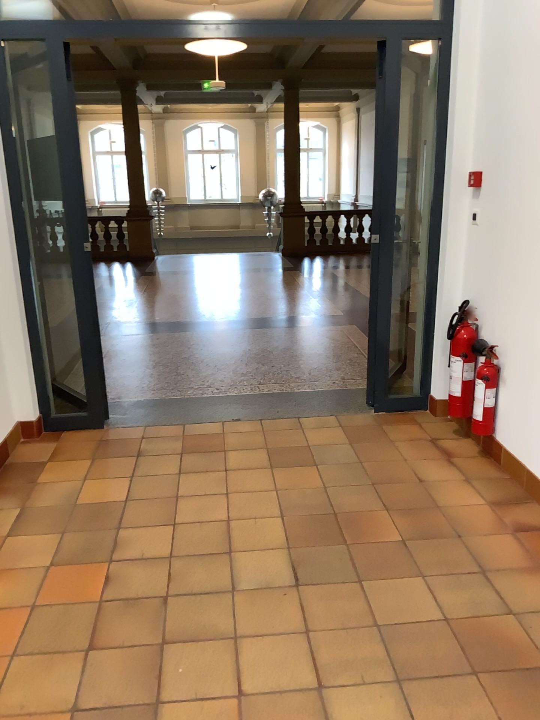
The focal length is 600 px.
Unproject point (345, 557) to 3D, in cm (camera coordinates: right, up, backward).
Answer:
(32, -86, -252)

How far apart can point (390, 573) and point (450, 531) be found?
434 mm

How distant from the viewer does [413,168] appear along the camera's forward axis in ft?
14.6

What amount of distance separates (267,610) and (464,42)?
3128 mm

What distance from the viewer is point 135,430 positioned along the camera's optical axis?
3.83m

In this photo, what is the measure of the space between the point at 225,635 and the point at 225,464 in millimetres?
1311

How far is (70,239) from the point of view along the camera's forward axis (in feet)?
12.9

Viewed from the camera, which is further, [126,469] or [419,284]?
[419,284]

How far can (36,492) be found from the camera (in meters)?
3.07

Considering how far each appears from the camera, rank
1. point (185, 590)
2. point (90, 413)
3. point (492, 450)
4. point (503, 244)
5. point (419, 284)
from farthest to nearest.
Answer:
point (419, 284) → point (90, 413) → point (492, 450) → point (503, 244) → point (185, 590)

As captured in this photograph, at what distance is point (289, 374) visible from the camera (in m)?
4.88

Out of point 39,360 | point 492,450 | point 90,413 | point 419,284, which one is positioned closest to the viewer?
point 492,450

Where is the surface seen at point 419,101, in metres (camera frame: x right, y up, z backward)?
(1.07, 1.79, -4.26)

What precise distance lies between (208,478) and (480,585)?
1456mm

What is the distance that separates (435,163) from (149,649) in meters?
3.10

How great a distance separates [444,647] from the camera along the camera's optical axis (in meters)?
2.03

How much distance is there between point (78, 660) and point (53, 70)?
311 cm

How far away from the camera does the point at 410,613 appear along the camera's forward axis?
7.17 feet

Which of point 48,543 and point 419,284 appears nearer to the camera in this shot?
point 48,543

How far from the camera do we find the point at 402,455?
11.2ft

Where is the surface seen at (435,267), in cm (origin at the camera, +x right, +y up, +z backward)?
(107, 54, -382)

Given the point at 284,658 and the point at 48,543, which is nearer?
the point at 284,658

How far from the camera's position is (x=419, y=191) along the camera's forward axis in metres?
4.39
